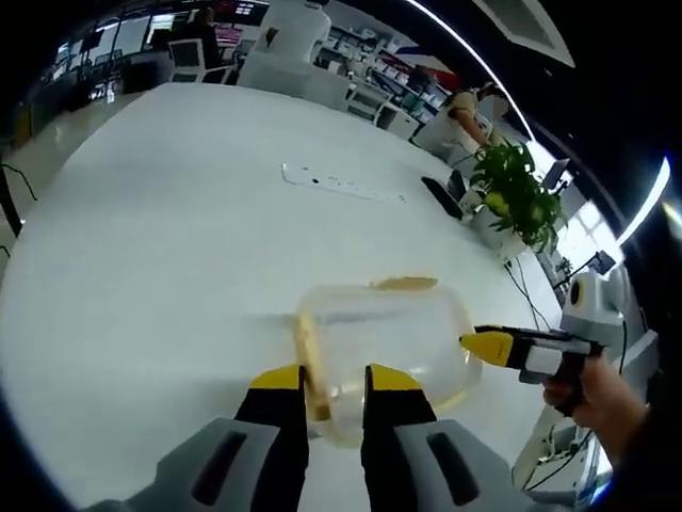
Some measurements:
Under 0.38 meters from the camera, the spot at pixel column 213, row 302? (yes/no) yes
how far between the spot at pixel column 342, row 276 and the spot at pixel column 213, row 302
Tell me briefly. The distance is about 0.143 meters.
Range to the spot at pixel column 197, row 114? Tell me briefly. It's roughly 0.347 meters from the lens.
Figure out whether the spot at pixel column 238, row 426 or the spot at pixel column 342, row 276 is nearer the camera. Tell me briefly. The spot at pixel column 238, row 426.
The spot at pixel column 350, row 234 is how far from the camera? Tell me briefly. It's roughly 0.313 meters from the lens.
Am I right that the spot at pixel column 476, row 261 is closer to the camera than the spot at pixel column 274, row 424, or not? (yes/no) no
